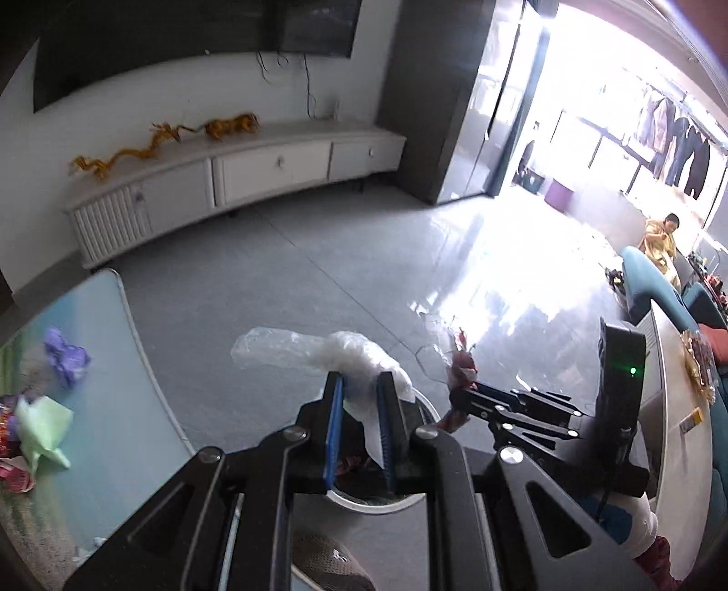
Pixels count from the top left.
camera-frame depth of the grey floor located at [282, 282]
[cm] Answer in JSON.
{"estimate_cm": 98.7}
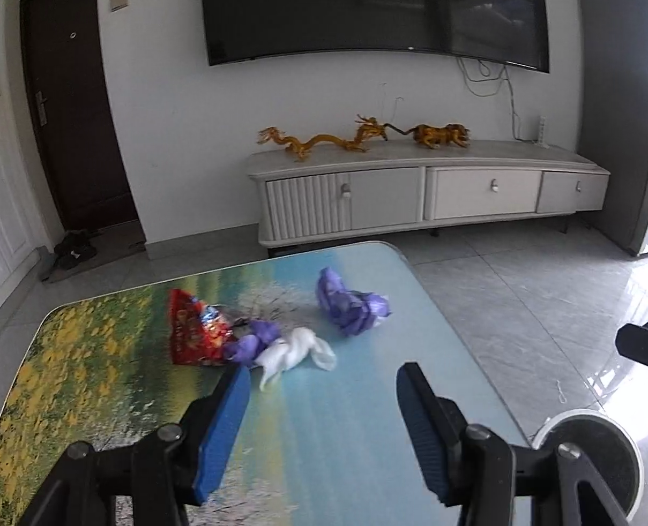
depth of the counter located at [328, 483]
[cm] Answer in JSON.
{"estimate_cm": 20.4}
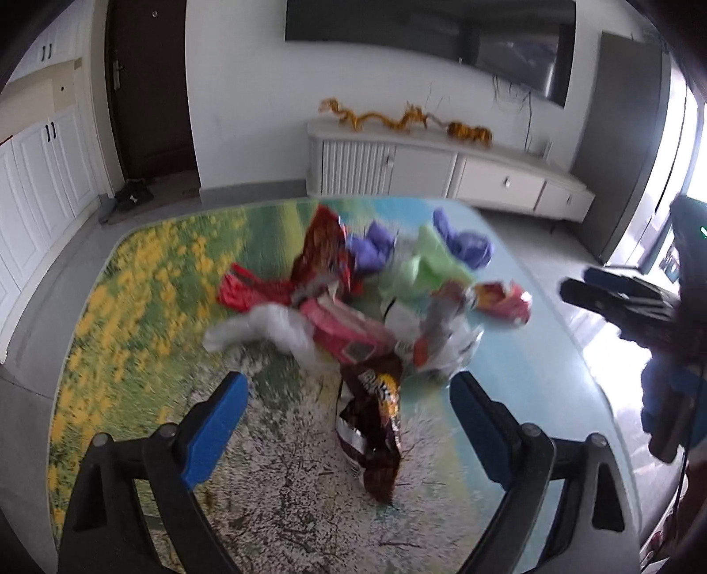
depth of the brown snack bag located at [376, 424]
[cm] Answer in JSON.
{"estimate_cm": 15.3}
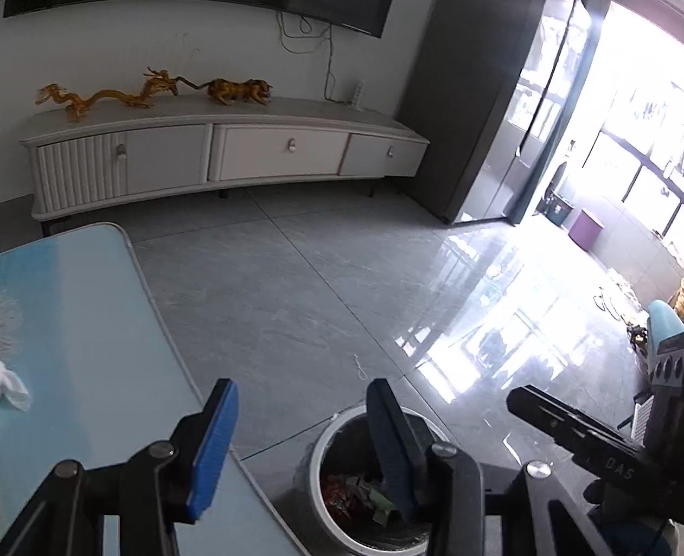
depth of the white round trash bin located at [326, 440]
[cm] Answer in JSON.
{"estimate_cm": 42.2}
